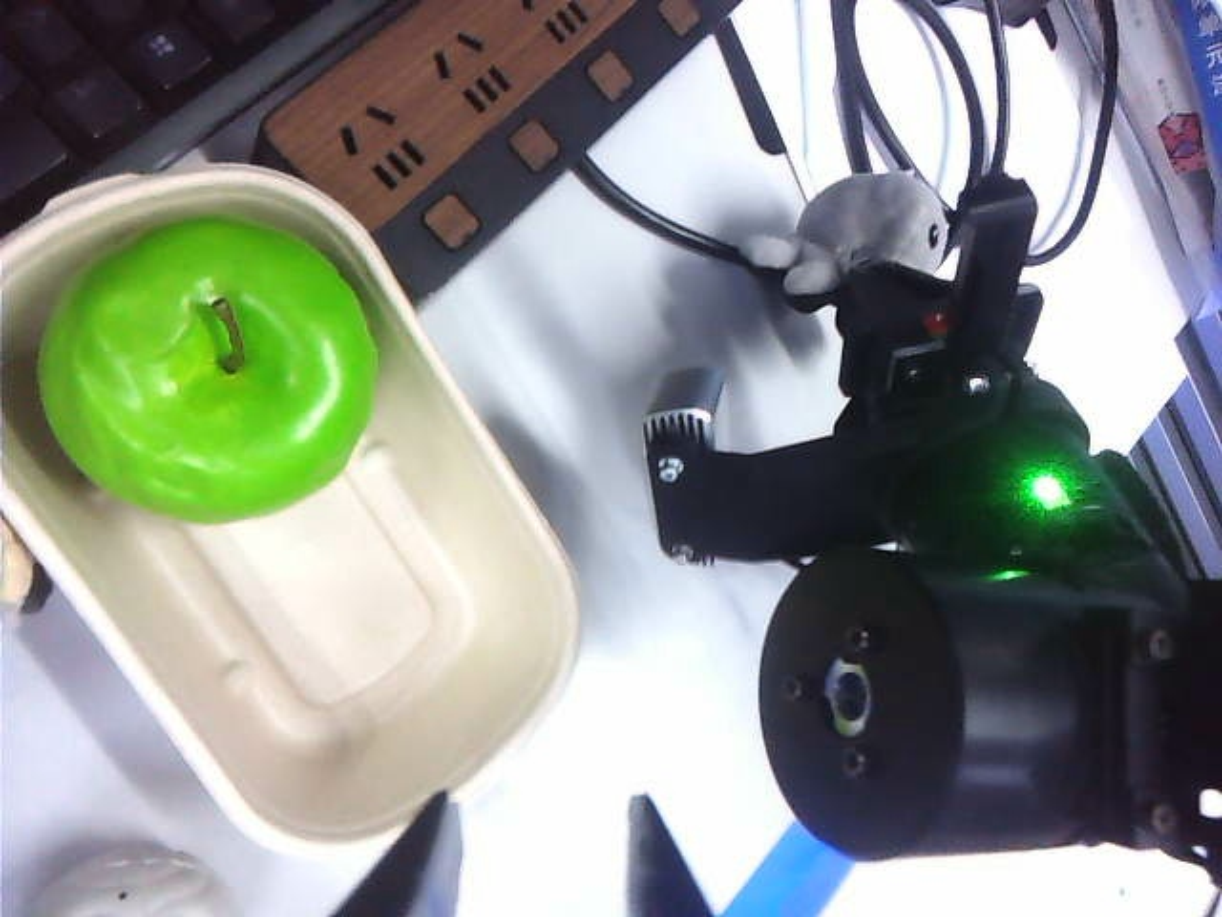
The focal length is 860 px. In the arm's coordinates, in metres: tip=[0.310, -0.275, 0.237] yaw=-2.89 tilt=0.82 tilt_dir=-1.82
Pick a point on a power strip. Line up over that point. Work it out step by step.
Power strip: pixel (476, 115)
Spot straight below the gripper: (297, 684)
Error right in the image ≈ 0.034 m
Error up in the image ≈ 0.184 m
Image right, in the arm's axes = (cos(yaw), sin(yaw)) = (cos(-2.89), sin(-2.89)) = (-0.969, -0.249)
Image up, in the arm's axes = (-sin(yaw), cos(yaw)) = (0.249, -0.969)
Move = error right × image right + error up × image up = 0.034 × (-0.969, -0.249) + 0.184 × (0.249, -0.969) = (0.013, -0.187) m
New position = tip + move = (0.310, -0.275) + (0.013, -0.187) = (0.323, -0.462) m
Distance to move = √(0.013² + (-0.187)²) = 0.187 m
Already lined up (within 0.02 m)? 0.187 ≥ 0.02, so no
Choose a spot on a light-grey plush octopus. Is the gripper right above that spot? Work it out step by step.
Light-grey plush octopus: pixel (871, 220)
Spot straight below the gripper: (297, 684)
Error right in the image ≈ 0.178 m
Error up in the image ≈ 0.171 m
Image right, in the arm's axes = (cos(yaw), sin(yaw)) = (cos(-2.89), sin(-2.89)) = (-0.969, -0.249)
Image up, in the arm's axes = (-sin(yaw), cos(yaw)) = (0.249, -0.969)
Move = error right × image right + error up × image up = 0.178 × (-0.969, -0.249) + 0.171 × (0.249, -0.969) = (-0.130, -0.210) m
New position = tip + move = (0.310, -0.275) + (-0.130, -0.210) = (0.180, -0.485) m
Distance to move = √((-0.130)² + (-0.210)²) = 0.247 m
Lined up (within 0.02 m)? 0.247 ≥ 0.02, so no
